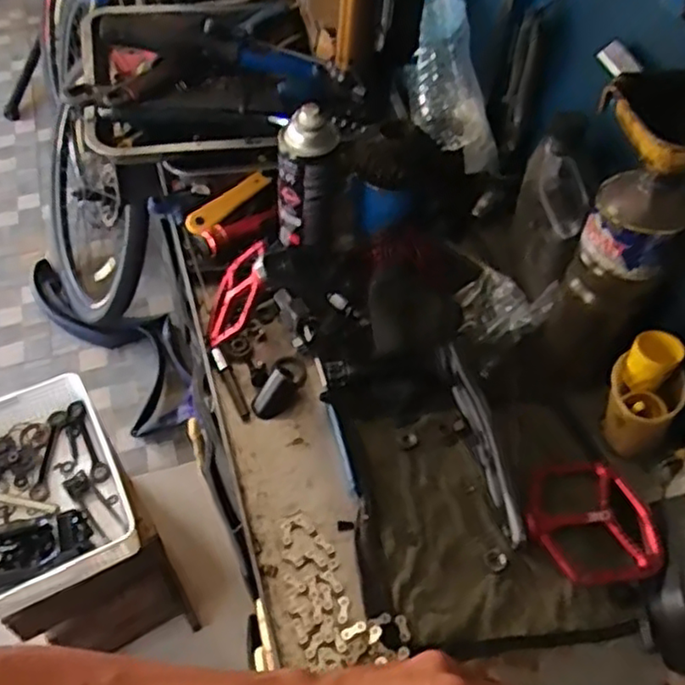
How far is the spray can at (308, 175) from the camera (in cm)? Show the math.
Endpoints: (309, 103), (309, 247)
Physical size ≈ 15.7 cm
Size in the image = 247 − 103 = 144 px
Focal length ≈ 680 px
Depth = focal length × physical size / size in the image = 680 × 15.7 / 144 = 74.1 cm
